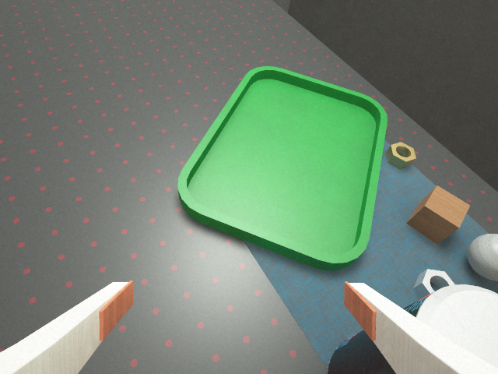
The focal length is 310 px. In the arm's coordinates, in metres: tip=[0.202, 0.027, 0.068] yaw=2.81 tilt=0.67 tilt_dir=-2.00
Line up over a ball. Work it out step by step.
Ball: pixel (485, 255)
Going straight down, the gripper lands at: (227, 338)
Gap right in the image ≈ 0.209 m
Gap up in the image ≈ 0.060 m
Image right, in the arm's axes = (cos(yaw), sin(yaw)) = (cos(2.81), sin(2.81)) = (-0.946, 0.326)
Image up, in the arm's axes = (-sin(yaw), cos(yaw)) = (-0.326, -0.946)
Move = gap right · image right + gap up · image up = 0.209 · (-0.946, 0.326) + 0.060 · (-0.326, -0.946) = (-0.217, 0.011) m
Target = tip + move = (0.202, 0.027) + (-0.217, 0.011) = (-0.015, 0.038) m
Length of the move = √((-0.217)² + 0.011²) = 0.217 m
Lined up before moving (within 0.02 m)? 0.217 ≥ 0.02, so no
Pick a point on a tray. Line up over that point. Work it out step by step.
Tray: pixel (290, 168)
Going straight down, the gripper lands at: (227, 338)
Gap right in the image ≈ 0.060 m
Gap up in the image ≈ 0.161 m
Image right, in the arm's axes = (cos(yaw), sin(yaw)) = (cos(2.81), sin(2.81)) = (-0.946, 0.326)
Image up, in the arm's axes = (-sin(yaw), cos(yaw)) = (-0.326, -0.946)
Move = gap right · image right + gap up · image up = 0.060 · (-0.946, 0.326) + 0.161 · (-0.326, -0.946) = (-0.109, -0.133) m
Target = tip + move = (0.202, 0.027) + (-0.109, -0.133) = (0.093, -0.106) m
Length of the move = √((-0.109)² + (-0.133)²) = 0.172 m
Lined up before moving (within 0.02 m)? 0.172 ≥ 0.02, so no
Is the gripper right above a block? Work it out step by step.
Block: pixel (438, 215)
Going straight down, the gripper lands at: (227, 338)
Gap right in the image ≈ 0.180 m
Gap up in the image ≈ 0.096 m
Image right, in the arm's axes = (cos(yaw), sin(yaw)) = (cos(2.81), sin(2.81)) = (-0.946, 0.326)
Image up, in the arm's axes = (-sin(yaw), cos(yaw)) = (-0.326, -0.946)
Move = gap right · image right + gap up · image up = 0.180 · (-0.946, 0.326) + 0.096 · (-0.326, -0.946) = (-0.202, -0.032) m
Target = tip + move = (0.202, 0.027) + (-0.202, -0.032) = (0.000, -0.005) m
Length of the move = √((-0.202)² + (-0.032)²) = 0.205 m
Lined up (within 0.02 m)? 0.205 ≥ 0.02, so no
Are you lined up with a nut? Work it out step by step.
Nut: pixel (434, 278)
Going straight down, the gripper lands at: (227, 338)
Gap right in the image ≈ 0.173 m
Gap up in the image ≈ 0.047 m
Image right, in the arm's axes = (cos(yaw), sin(yaw)) = (cos(2.81), sin(2.81)) = (-0.946, 0.326)
Image up, in the arm's axes = (-sin(yaw), cos(yaw)) = (-0.326, -0.946)
Move = gap right · image right + gap up · image up = 0.173 · (-0.946, 0.326) + 0.047 · (-0.326, -0.946) = (-0.179, 0.012) m
Target = tip + move = (0.202, 0.027) + (-0.179, 0.012) = (0.023, 0.039) m
Length of the move = √((-0.179)² + 0.012²) = 0.179 m
Lined up (within 0.02 m)? 0.179 ≥ 0.02, so no
